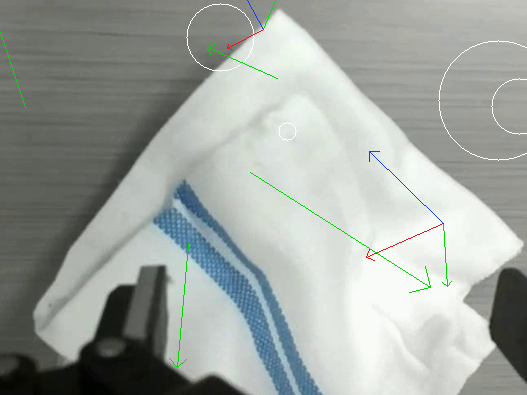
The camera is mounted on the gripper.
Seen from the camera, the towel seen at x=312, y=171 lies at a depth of 23.3 centimeters.
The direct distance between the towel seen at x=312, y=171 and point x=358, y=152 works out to 2.0 centimeters.
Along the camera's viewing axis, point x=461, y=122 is 26.8 centimeters out.
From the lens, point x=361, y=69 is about 25.7 centimeters away.
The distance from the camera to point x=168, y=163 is 23.6 centimeters.
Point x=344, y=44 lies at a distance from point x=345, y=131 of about 4.2 centimeters.
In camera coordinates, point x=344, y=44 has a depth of 25.3 centimeters.
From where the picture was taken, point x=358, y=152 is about 23.8 centimeters away.
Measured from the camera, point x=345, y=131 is 23.5 centimeters away.
